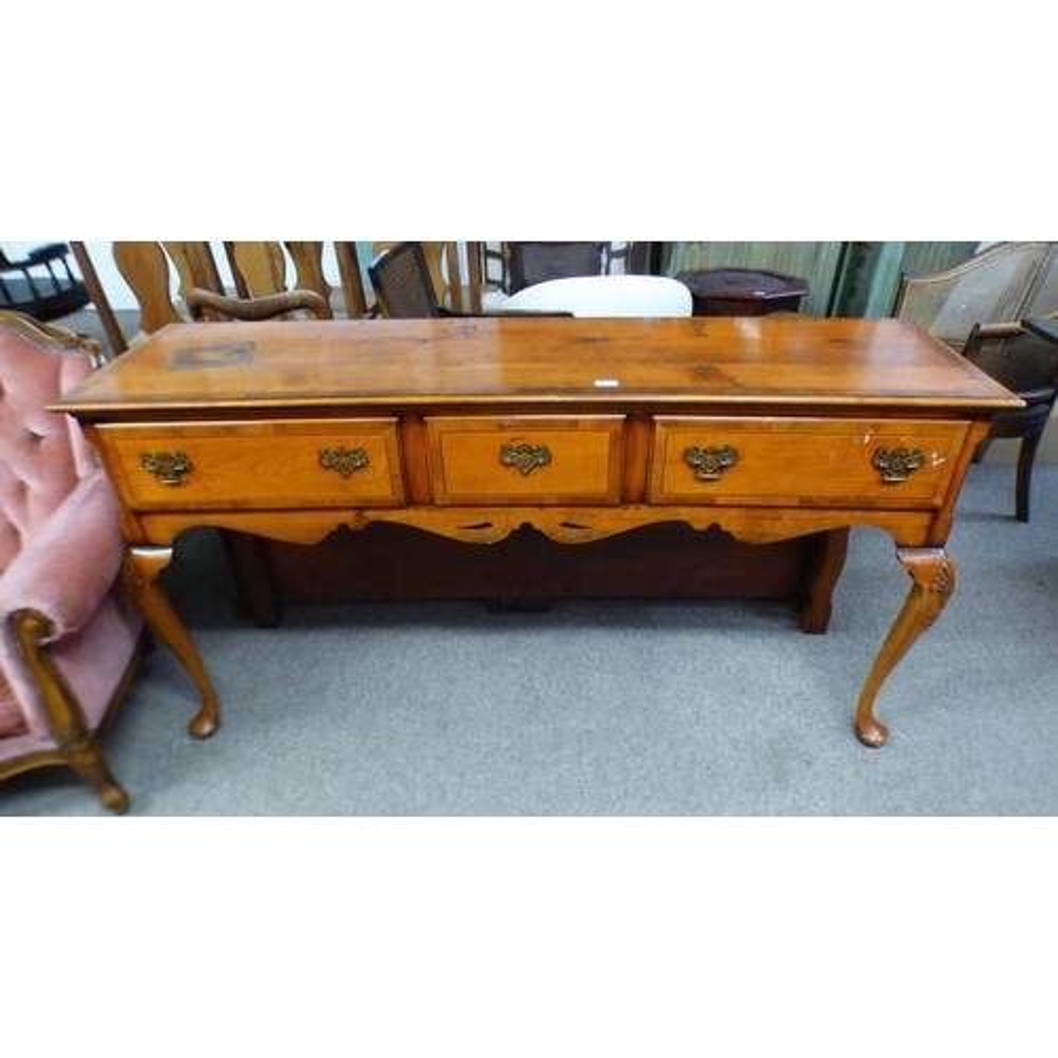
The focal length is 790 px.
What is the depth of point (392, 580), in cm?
213.6
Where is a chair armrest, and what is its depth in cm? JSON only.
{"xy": [257, 305], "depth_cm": 206.4}
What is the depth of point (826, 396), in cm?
139.9
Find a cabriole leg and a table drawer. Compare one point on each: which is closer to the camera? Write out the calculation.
Cabriole leg: at (906, 629), depth ≈ 165.6 cm
Table drawer: at (805, 460), depth ≈ 146.2 cm
Comparison: 146.2 < 165.6
Closer: table drawer
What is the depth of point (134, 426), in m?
1.45
